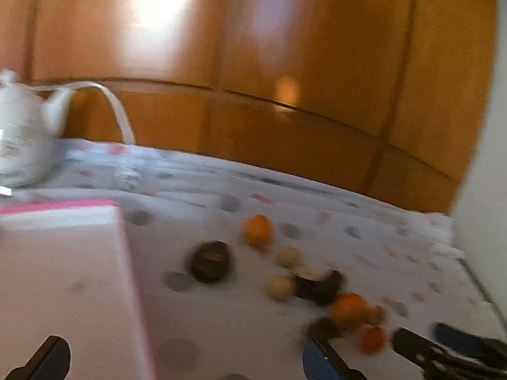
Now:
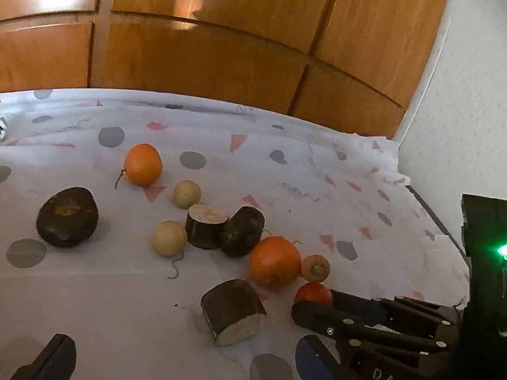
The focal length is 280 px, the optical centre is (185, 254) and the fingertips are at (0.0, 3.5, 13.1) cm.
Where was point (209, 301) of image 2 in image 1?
[311, 328]
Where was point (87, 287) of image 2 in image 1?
[224, 311]
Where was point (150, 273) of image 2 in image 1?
[267, 308]
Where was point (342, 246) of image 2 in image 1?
[397, 306]
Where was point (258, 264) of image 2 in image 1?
[341, 311]
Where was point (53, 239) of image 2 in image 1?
[201, 275]
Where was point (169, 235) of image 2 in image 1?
[281, 285]
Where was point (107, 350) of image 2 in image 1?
[239, 354]
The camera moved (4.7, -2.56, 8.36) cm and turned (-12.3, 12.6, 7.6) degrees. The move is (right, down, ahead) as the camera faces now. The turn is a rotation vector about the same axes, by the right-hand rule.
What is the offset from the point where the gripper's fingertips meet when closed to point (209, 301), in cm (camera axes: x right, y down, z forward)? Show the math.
Match in image 1: (311, 328)
Lens distortion: too large to triangulate
Depth by eye ≈ 16.4 cm
Right of the camera = (x − centre x) × depth ÷ focal length = (209 − 185) × 16.4 ÷ 280 = 1.4 cm
Down from the camera = (y − centre y) × depth ÷ focal length = (301 − 254) × 16.4 ÷ 280 = 2.8 cm
Offset = (right, down, depth) − fingertips = (1.4, 2.8, 16.4) − (0.0, 3.5, 13.1) = (1.4, -0.7, 3.3) cm
Between the fingers? no
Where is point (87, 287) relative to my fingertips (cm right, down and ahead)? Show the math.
Match in image 1: (224, 311)
Lens distortion: too large to triangulate
Depth by eye ≈ 17.5 cm
Right of the camera ≈ -6.4 cm
Down from the camera ≈ 2.1 cm
Offset = (right, down, depth) − fingertips = (-6.4, 2.1, 17.5) − (0.0, 3.5, 13.1) = (-6.4, -1.4, 4.4) cm
Between the fingers? no
